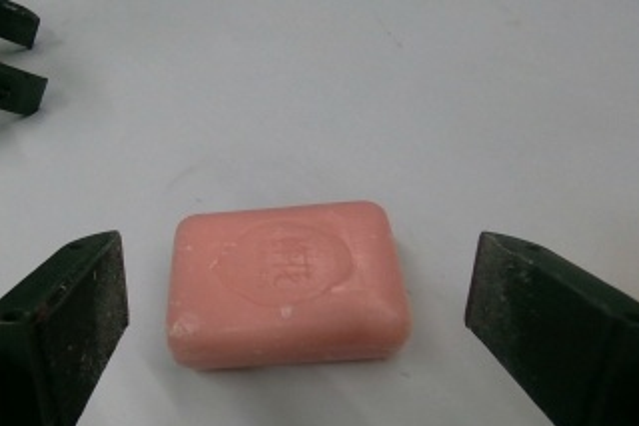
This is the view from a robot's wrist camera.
So how long's the pink soap near column 288, row 291? Report lengths in inches.
=> 2.9
How far into the scene is the pink soap near column 288, row 291, counting from the camera? Report lengths in inches.
=> 5.4
Is the pink soap near column 288, row 291's width bigger than 0.85 inches? Return a boolean.
=> True
